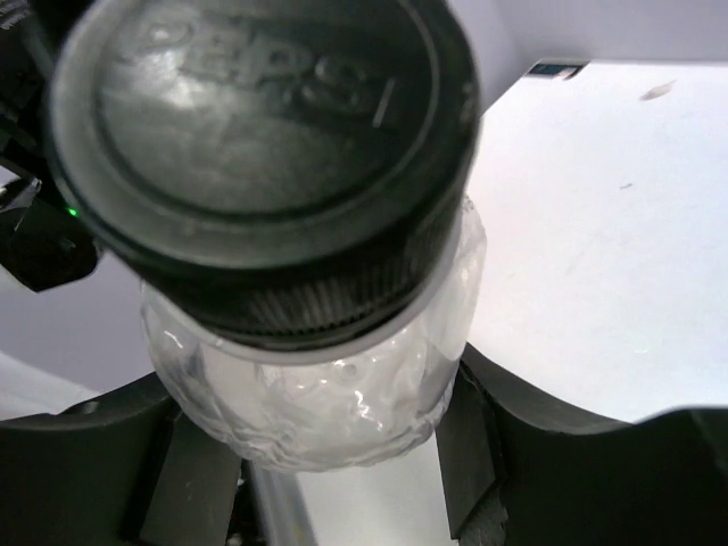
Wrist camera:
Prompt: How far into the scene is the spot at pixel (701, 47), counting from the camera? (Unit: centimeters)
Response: 52

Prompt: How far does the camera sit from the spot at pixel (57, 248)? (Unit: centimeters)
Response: 26

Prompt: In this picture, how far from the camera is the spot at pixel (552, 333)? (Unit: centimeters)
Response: 44

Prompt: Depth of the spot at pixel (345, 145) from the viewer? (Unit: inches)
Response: 2

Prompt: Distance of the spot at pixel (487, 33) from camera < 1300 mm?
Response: yes

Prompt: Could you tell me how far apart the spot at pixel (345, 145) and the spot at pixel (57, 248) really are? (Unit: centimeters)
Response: 28

